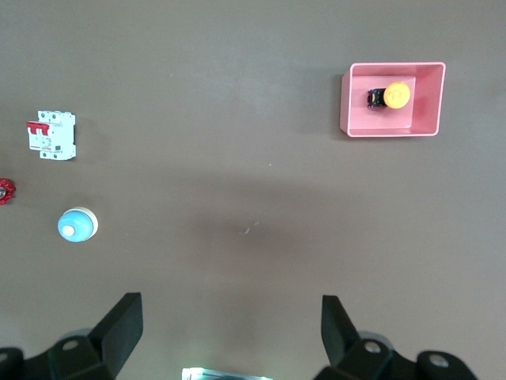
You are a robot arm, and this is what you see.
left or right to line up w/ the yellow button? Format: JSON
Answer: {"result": "right"}
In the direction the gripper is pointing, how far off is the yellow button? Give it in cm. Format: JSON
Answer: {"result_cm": 30.6}
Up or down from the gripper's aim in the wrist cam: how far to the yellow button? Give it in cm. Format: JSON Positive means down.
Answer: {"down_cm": -16.5}
